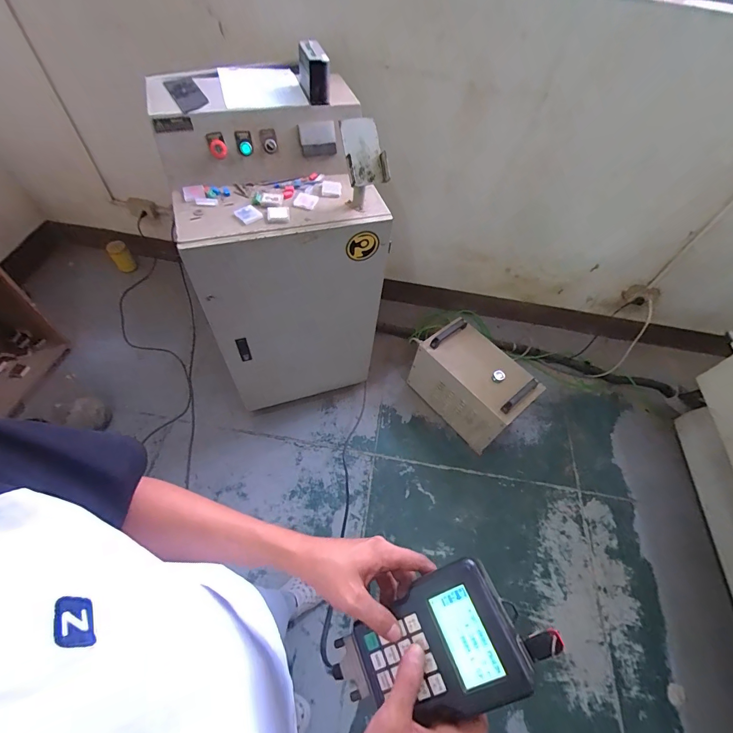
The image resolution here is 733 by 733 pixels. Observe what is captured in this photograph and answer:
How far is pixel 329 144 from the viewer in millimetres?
1047

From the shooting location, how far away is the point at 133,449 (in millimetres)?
393

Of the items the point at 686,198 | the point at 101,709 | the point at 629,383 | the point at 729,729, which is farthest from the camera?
the point at 629,383

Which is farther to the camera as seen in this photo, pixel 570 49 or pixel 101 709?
pixel 570 49

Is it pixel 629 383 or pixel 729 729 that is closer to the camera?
pixel 729 729

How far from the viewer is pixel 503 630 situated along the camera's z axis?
12.43 inches

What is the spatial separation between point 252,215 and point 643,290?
6.039 ft

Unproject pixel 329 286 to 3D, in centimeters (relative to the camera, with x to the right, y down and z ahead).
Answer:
(-11.3, -24.6, 111.1)

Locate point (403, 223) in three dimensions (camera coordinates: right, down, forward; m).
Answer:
(0.190, -0.729, 1.850)

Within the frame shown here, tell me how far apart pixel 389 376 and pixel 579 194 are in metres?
1.15

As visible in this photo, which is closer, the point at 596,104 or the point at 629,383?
the point at 596,104

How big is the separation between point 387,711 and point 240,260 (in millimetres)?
913

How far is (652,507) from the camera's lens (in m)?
1.54

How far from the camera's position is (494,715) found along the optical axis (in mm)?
1157

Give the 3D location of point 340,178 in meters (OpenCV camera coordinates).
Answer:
(-0.078, -0.563, 1.088)

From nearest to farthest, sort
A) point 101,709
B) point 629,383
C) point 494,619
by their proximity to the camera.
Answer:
point 101,709, point 494,619, point 629,383

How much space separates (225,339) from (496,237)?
4.564 feet

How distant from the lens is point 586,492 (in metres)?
1.58

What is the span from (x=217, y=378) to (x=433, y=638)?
154.2cm

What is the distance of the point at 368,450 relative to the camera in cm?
158.6

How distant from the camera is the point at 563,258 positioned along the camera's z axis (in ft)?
5.80

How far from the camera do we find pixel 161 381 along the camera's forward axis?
1.73 m

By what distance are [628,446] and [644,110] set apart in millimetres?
1367
